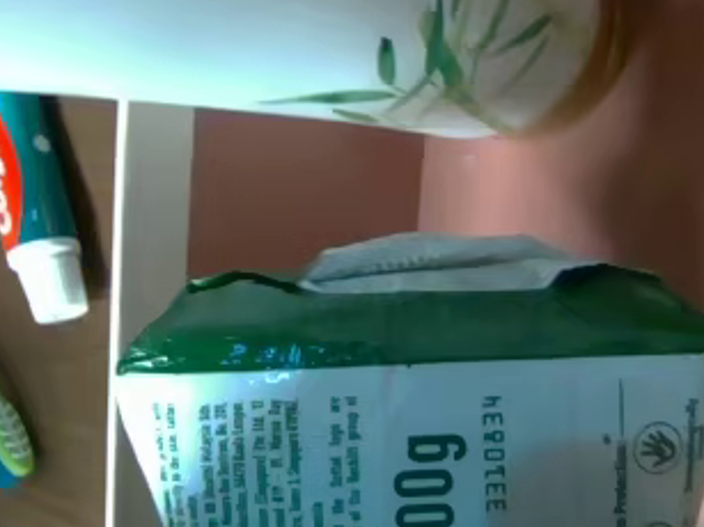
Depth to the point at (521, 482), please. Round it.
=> 6 cm
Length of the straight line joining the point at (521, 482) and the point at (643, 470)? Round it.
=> 1 cm
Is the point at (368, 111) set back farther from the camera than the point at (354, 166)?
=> no
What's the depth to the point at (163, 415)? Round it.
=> 7 cm
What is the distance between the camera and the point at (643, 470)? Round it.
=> 6 cm
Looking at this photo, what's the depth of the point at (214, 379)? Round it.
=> 6 cm
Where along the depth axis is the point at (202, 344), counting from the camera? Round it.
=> 7 cm
